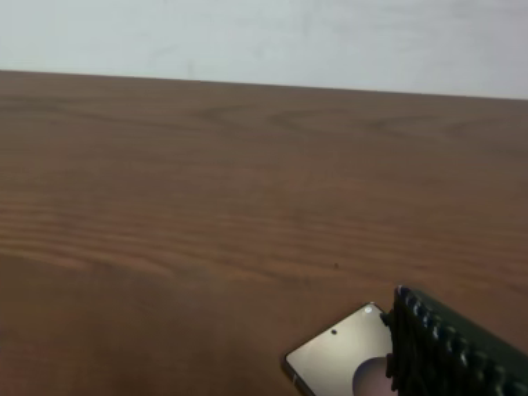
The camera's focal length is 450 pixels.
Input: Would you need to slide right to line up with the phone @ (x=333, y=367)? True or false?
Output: true
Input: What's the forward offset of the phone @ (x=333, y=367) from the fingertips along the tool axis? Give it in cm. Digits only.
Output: 10.4
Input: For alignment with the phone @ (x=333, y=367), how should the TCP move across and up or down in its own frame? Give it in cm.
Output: right: 7.5, down: 15.0
